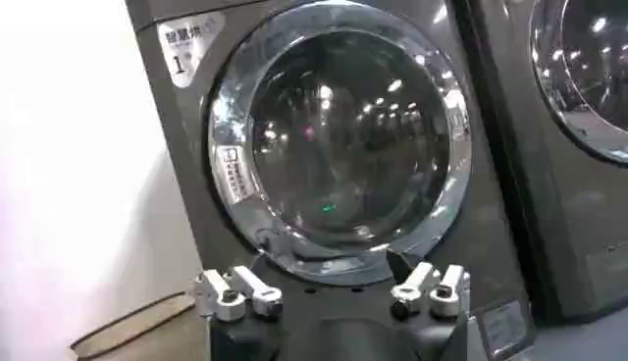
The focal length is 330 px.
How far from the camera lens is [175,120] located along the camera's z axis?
605mm

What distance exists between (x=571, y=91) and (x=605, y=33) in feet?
0.65

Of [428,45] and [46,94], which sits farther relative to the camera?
[46,94]

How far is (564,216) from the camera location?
77.8 cm

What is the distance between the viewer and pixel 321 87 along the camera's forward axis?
668mm

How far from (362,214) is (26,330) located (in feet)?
4.54

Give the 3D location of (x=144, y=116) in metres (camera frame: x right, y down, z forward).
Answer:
(-0.732, -0.295, 1.387)

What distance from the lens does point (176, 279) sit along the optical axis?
4.485 ft

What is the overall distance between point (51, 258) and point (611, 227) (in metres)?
1.83

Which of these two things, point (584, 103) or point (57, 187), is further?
point (57, 187)

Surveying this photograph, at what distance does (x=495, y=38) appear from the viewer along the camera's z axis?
0.77m

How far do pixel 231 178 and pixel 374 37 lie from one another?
398 millimetres

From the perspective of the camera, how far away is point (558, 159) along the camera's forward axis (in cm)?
77.6

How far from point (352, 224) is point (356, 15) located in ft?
1.38

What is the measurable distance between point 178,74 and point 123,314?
3.736 ft

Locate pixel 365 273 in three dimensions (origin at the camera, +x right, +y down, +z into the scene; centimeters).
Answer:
(10.0, 17.6, 64.4)

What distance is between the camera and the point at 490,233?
77.0 cm

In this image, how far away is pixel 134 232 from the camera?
134.1cm

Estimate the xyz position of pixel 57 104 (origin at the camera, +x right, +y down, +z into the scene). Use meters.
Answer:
(-1.033, -0.322, 1.288)

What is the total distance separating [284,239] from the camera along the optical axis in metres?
0.62
